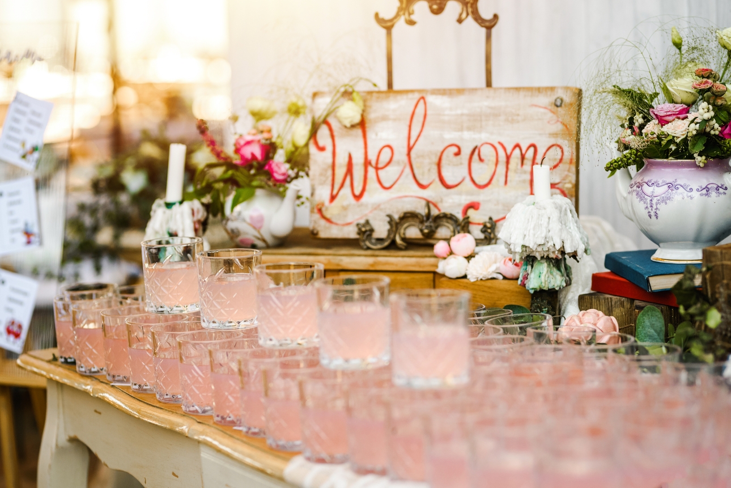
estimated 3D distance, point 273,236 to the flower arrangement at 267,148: 0.5 feet
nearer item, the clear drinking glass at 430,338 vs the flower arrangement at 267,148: The clear drinking glass
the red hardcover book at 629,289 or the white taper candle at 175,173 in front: The red hardcover book
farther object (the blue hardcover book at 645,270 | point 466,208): Point 466,208
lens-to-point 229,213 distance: 5.7 feet
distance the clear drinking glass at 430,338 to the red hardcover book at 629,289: 1.4 feet
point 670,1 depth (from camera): 6.6 feet
